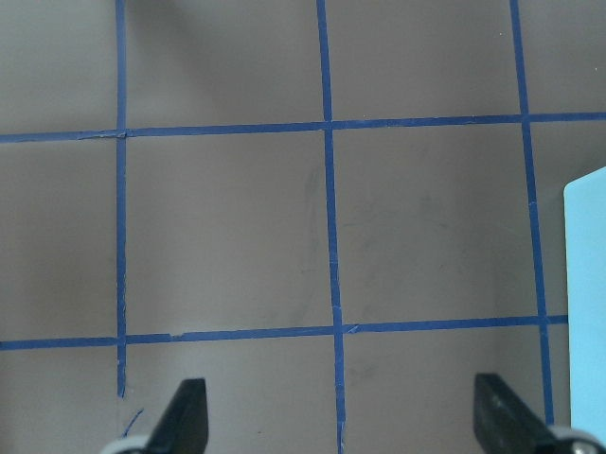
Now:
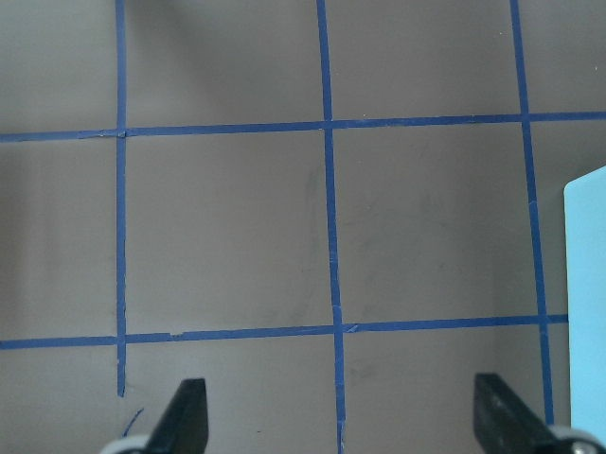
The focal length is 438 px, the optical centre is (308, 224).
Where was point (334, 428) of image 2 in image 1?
[334, 429]
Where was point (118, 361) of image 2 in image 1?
[118, 362]
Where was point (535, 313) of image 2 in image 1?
[535, 314]
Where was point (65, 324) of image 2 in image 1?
[65, 325]
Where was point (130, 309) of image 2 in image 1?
[130, 310]
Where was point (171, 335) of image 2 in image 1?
[171, 336]
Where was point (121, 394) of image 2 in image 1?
[121, 395]
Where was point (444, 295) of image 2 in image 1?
[444, 296]
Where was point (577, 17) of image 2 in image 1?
[577, 18]
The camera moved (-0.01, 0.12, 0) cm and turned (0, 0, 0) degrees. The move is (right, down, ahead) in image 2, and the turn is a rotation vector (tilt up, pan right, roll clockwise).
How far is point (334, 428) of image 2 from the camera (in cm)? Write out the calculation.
Same point in image 1: (334, 429)
Lens distortion: small
Without the rotation = (334, 429) rotated by (0, 0, 0) degrees = (334, 429)
Parallax in y = 429 - 428 = 1 px, too small to triangulate
Depth ≈ 49.6 cm
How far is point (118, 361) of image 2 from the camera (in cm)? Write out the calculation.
Same point in image 1: (118, 362)
Lens distortion: small
Without the rotation = (118, 362) rotated by (0, 0, 0) degrees = (118, 362)
Parallax in y = 362 - 361 = 1 px, too small to triangulate
Depth ≈ 49.7 cm
